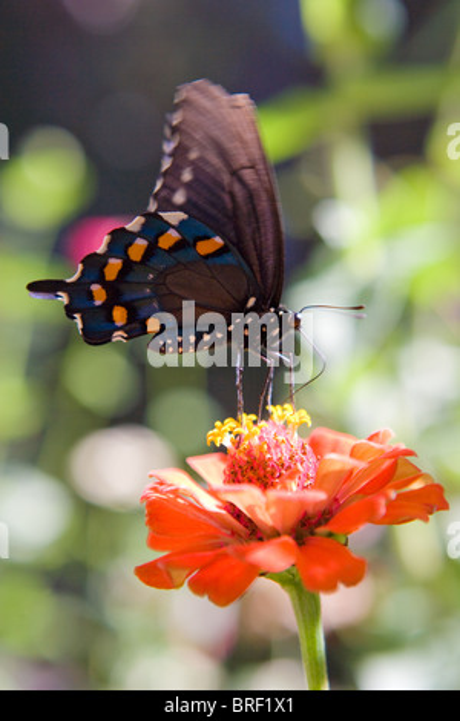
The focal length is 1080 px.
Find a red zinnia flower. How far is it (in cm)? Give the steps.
Location: (278, 507)
Endpoints: (149, 537), (428, 476)
Size in pixels = √((428 - 149)² + (537 - 476)²) = 286 px
Physical size ≈ 5.1 cm
Distance from the camera = focal length × physical size / size in pixels = 1080 × 5.1 / 286 = 19.3 cm
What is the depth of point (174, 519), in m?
0.197
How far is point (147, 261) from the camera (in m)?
0.258
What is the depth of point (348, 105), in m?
0.335
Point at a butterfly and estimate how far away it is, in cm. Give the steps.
Location: (187, 233)
Endpoints: (95, 344), (255, 108)
Size in pixels = √((255 - 95)² + (344 - 108)²) = 285 px
Physical size ≈ 6.7 cm
Distance from the camera = focal length × physical size / size in pixels = 1080 × 6.7 / 285 = 25.4 cm
